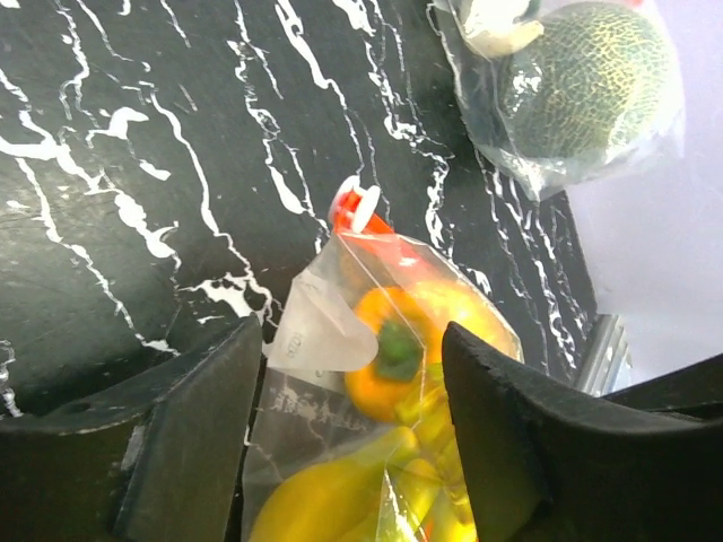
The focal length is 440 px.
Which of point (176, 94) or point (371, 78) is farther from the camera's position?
point (371, 78)

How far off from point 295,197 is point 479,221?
184mm

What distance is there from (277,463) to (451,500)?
0.081m

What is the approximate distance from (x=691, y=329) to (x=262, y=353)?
1.880 feet

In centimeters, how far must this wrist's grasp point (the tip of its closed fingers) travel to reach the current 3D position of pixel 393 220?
13.9

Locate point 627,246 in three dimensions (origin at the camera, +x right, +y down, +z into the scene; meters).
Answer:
(0.328, -0.033, 0.525)

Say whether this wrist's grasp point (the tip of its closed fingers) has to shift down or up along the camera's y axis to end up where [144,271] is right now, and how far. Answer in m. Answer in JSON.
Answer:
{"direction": "up", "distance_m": 0.020}

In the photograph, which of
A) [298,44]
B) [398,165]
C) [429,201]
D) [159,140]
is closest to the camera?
[159,140]

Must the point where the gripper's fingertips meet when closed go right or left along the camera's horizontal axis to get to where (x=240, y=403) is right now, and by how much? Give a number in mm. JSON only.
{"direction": "left", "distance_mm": 29}

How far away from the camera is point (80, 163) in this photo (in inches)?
6.09

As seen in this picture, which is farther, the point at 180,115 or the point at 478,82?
the point at 478,82

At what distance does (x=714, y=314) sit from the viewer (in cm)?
51.6

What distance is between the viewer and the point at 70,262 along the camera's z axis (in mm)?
151

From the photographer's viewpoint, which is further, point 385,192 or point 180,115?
point 385,192

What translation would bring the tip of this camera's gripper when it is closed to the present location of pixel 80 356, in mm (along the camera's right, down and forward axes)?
(-93, 10, 2)

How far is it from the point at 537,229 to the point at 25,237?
0.408m

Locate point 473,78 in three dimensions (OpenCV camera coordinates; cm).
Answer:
(8.8, -14.3, 32.2)

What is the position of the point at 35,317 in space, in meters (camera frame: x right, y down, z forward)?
(-0.104, 0.014, 0.143)

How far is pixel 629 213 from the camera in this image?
50.3 cm

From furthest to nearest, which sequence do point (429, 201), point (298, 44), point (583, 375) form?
1. point (583, 375)
2. point (429, 201)
3. point (298, 44)

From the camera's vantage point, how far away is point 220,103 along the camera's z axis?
195mm

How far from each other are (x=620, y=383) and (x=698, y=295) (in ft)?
0.519

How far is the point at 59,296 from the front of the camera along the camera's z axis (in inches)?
5.83

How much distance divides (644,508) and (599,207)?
544mm

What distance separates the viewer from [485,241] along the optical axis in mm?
357

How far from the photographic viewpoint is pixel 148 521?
0.070 m

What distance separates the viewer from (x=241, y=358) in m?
0.119
